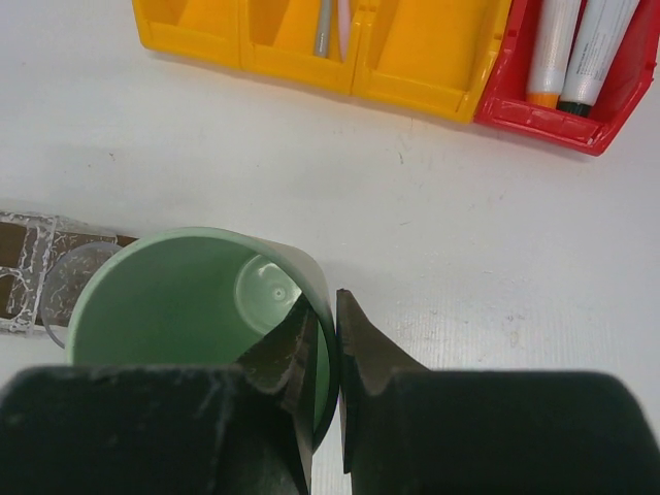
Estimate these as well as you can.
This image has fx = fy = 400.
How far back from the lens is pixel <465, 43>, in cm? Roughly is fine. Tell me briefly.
Relative to the camera, pixel <465, 43> sits at a depth of 42 cm.
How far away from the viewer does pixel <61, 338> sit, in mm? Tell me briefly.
In camera coordinates, pixel <61, 338> has a depth of 300 mm.
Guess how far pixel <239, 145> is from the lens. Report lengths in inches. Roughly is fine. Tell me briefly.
Pixel <239, 145> has a depth from the camera of 17 in.
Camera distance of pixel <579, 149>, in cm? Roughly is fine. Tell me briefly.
Pixel <579, 149> appears at a camera distance of 37 cm.
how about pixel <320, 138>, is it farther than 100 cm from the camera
no
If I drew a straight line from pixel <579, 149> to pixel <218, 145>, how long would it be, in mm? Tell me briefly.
Measured point to point, pixel <579, 149> and pixel <218, 145> are 358 mm apart.
